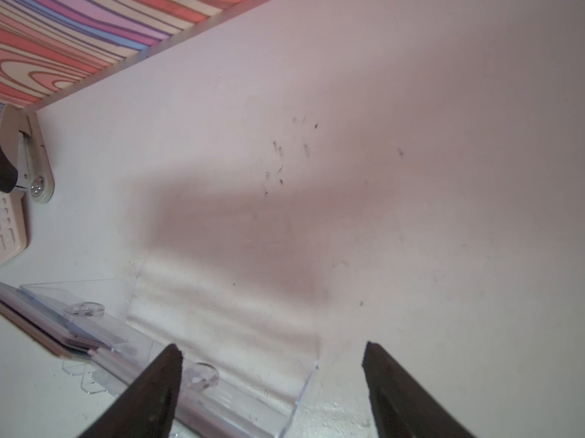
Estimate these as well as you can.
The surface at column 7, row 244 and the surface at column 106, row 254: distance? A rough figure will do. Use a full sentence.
Taking depth into account, the surface at column 7, row 244 and the surface at column 106, row 254 are 17 centimetres apart.
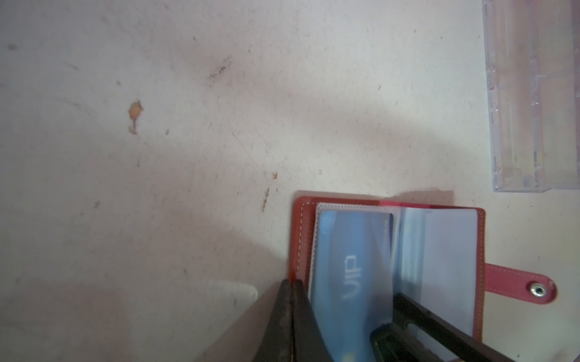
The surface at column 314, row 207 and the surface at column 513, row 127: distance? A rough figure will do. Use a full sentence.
Taking depth into account, the surface at column 314, row 207 and the surface at column 513, row 127 are 24 centimetres apart.
